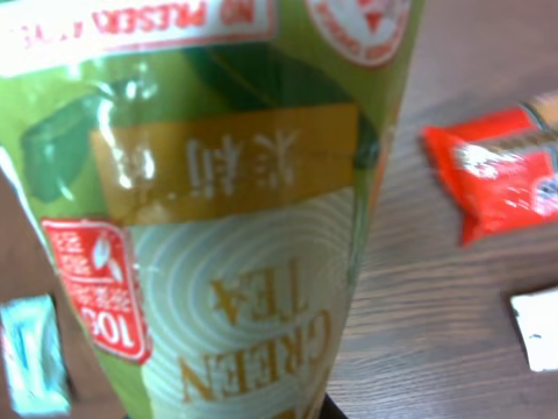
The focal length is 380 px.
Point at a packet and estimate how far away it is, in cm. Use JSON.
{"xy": [501, 163], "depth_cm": 25.8}
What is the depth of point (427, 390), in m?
0.316
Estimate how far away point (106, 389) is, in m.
0.426
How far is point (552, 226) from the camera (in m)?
0.280
